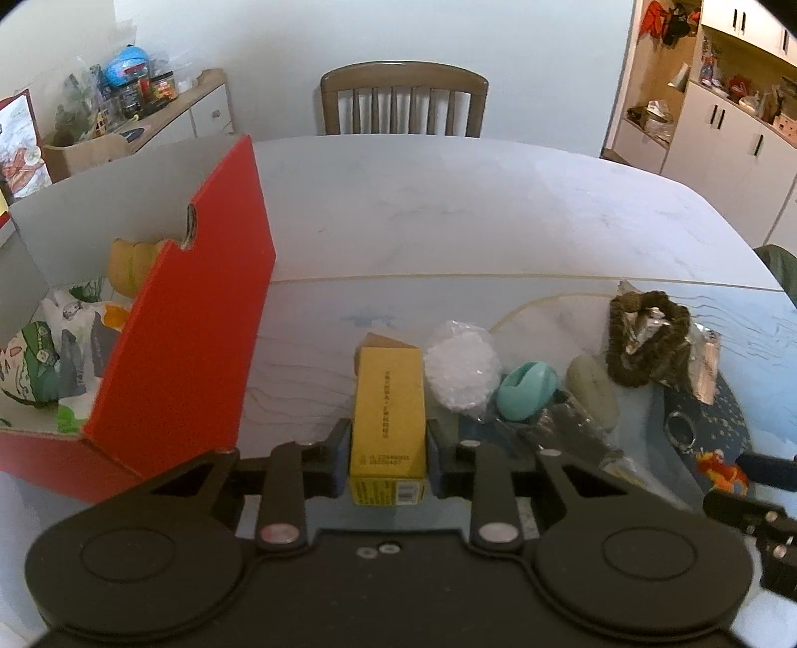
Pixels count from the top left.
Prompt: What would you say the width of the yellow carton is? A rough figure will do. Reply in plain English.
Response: Roughly 3 cm.

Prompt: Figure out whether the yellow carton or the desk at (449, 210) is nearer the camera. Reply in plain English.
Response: The yellow carton, by the look of it.

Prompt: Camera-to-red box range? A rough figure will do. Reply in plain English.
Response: The red box sits about 14 cm away.

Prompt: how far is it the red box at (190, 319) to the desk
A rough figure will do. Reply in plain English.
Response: Roughly 26 cm in a straight line.

